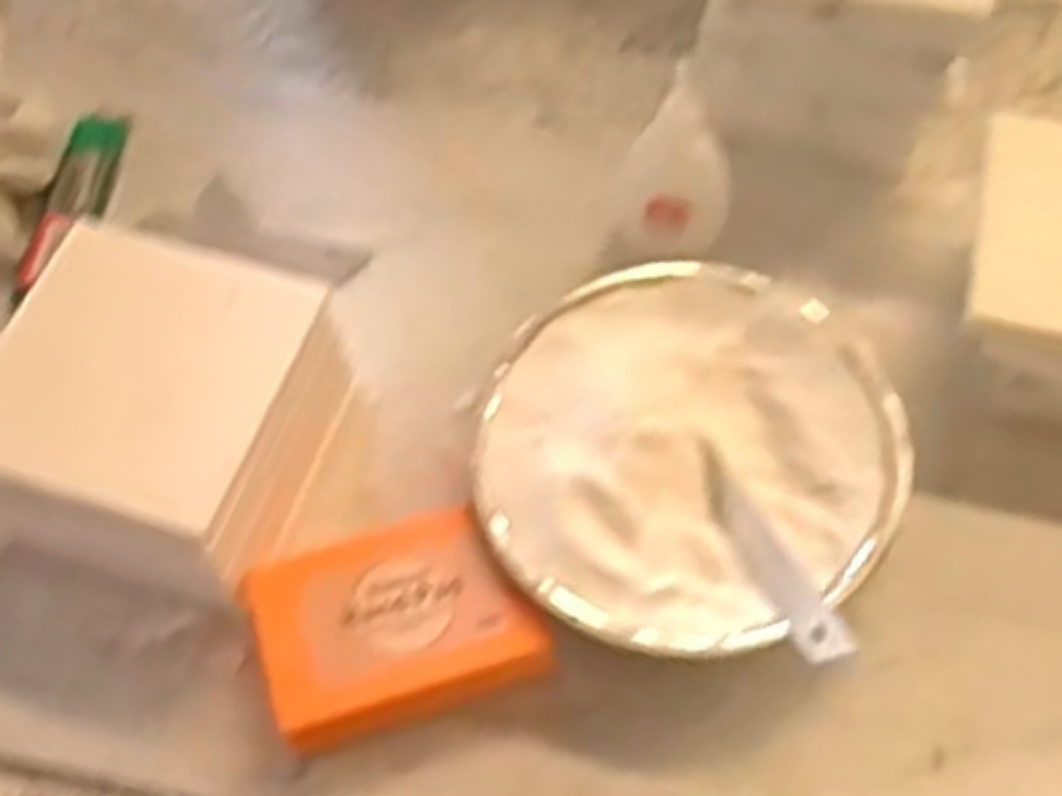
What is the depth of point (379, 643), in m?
0.467
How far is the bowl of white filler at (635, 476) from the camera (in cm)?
51.2
